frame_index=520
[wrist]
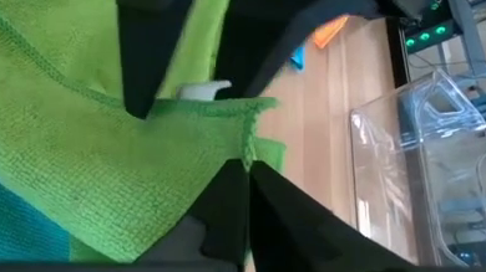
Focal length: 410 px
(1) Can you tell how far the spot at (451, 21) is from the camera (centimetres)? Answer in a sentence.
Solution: The camera sees the spot at (451, 21) at a depth of 340.9 cm.
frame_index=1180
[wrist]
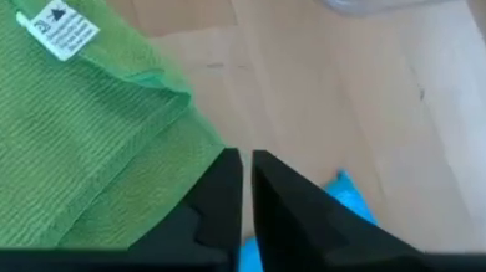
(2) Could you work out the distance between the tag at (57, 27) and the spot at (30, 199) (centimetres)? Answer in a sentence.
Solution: The Euclidean distance from the tag at (57, 27) to the spot at (30, 199) measures 6.3 cm.
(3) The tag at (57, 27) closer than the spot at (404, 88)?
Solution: yes
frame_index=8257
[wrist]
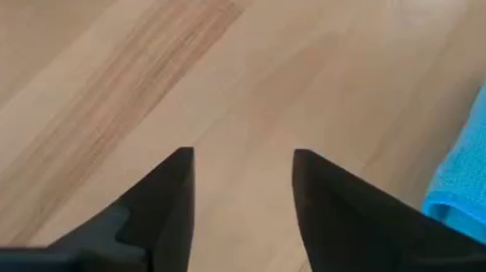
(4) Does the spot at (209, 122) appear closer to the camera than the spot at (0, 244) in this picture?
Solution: no
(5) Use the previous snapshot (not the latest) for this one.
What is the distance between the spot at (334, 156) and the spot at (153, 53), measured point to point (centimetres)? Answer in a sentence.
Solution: The distance separating the spot at (334, 156) and the spot at (153, 53) is roughly 9.7 cm.
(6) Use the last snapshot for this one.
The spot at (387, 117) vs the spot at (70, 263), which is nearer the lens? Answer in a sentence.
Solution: Of the two, the spot at (387, 117) and the spot at (70, 263), the one nearest the camera is the spot at (70, 263).
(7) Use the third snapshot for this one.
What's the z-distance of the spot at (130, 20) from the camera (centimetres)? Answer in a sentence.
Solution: The z-distance from the camera to the spot at (130, 20) is 18.1 cm.
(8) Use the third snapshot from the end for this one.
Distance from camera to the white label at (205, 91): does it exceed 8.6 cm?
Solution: yes
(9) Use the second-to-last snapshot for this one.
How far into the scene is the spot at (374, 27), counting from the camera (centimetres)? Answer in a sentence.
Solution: The camera sees the spot at (374, 27) at a depth of 22.8 cm.
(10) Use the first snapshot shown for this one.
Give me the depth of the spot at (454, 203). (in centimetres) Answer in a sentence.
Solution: Measured from the camera, the spot at (454, 203) is 56.8 cm away.
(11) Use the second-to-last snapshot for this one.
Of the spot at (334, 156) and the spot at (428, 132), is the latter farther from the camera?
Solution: yes
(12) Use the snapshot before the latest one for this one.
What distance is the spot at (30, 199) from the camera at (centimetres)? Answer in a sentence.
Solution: The spot at (30, 199) has a depth from the camera of 13.4 cm.
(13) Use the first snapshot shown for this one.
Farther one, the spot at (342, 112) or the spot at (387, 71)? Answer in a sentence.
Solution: Given the spot at (342, 112) and the spot at (387, 71), the farther one from the lens is the spot at (387, 71).
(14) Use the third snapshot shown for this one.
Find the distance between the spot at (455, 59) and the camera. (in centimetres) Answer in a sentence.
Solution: The spot at (455, 59) sits 23.4 cm from the camera.
